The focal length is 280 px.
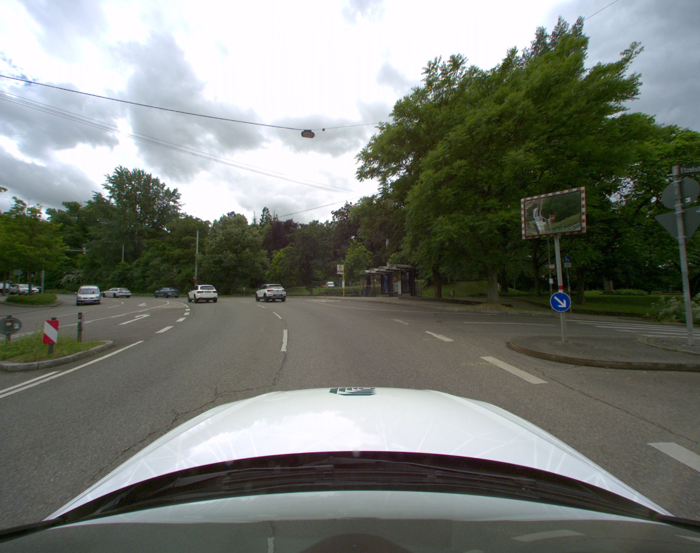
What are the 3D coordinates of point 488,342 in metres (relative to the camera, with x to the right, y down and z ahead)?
(3.39, 1.59, 6.85)

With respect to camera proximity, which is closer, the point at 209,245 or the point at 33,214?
the point at 33,214

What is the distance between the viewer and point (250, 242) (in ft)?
150

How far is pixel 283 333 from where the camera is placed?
8.87 metres

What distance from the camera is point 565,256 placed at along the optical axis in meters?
17.2

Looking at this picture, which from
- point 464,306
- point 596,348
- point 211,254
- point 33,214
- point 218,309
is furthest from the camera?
point 211,254

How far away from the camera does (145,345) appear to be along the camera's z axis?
7512 mm

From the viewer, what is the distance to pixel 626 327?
984cm

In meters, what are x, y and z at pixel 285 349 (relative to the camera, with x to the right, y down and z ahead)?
(-1.55, 1.71, 6.65)

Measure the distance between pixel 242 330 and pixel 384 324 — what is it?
16.3 ft

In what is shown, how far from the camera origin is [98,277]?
5470 centimetres

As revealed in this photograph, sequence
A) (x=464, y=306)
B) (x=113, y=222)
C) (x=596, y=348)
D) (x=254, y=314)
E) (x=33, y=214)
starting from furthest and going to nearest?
1. (x=113, y=222)
2. (x=33, y=214)
3. (x=464, y=306)
4. (x=254, y=314)
5. (x=596, y=348)

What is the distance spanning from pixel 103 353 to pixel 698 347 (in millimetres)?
12595

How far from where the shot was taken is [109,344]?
24.2 ft

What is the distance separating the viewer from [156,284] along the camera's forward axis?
50.0m

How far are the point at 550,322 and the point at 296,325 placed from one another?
9737 millimetres

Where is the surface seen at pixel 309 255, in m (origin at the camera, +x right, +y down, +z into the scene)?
(-5.44, -2.73, 37.30)

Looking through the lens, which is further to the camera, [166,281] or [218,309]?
[166,281]

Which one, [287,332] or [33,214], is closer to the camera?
[287,332]

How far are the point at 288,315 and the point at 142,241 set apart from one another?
63160 millimetres

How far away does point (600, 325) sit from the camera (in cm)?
1006

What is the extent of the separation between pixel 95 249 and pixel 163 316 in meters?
57.0

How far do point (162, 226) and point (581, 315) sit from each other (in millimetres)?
72522
